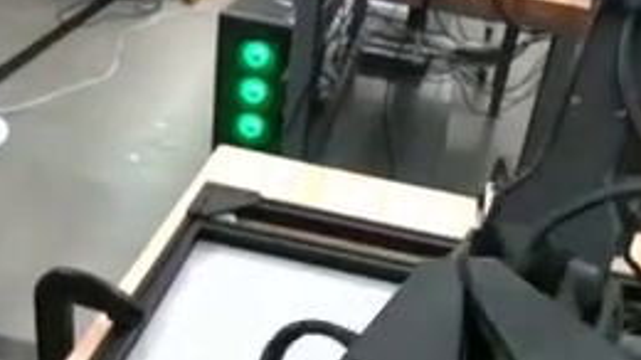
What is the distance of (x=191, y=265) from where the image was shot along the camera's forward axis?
771mm

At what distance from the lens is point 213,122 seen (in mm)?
2545

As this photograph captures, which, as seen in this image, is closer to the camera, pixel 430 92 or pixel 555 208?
pixel 555 208

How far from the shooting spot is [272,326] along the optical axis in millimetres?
713

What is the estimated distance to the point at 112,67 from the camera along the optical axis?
301.8cm

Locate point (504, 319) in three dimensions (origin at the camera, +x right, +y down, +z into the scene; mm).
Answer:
(20, 15, 84)

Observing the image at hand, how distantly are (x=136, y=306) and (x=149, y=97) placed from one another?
7.348 ft

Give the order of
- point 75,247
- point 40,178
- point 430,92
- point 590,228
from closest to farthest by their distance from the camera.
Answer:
point 590,228 < point 75,247 < point 40,178 < point 430,92

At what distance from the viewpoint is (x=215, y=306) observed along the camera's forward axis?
725 millimetres

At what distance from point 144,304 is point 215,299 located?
65 millimetres

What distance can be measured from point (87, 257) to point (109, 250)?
0.061 m

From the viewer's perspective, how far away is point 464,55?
2.910 metres

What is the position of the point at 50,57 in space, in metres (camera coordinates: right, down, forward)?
(-0.985, -0.451, 3.025)

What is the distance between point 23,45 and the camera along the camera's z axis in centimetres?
310.2

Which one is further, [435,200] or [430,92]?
[430,92]

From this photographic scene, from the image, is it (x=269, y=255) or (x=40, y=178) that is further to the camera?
(x=40, y=178)

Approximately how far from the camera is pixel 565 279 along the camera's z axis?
1.184 ft

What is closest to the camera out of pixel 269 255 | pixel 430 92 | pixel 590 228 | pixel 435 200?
pixel 590 228

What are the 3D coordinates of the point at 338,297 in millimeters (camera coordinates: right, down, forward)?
(19, 109, 753)

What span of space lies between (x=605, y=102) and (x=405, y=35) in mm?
2602

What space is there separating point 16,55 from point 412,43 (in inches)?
57.24

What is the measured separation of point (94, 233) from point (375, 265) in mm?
1523

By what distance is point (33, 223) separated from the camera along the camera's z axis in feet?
7.147
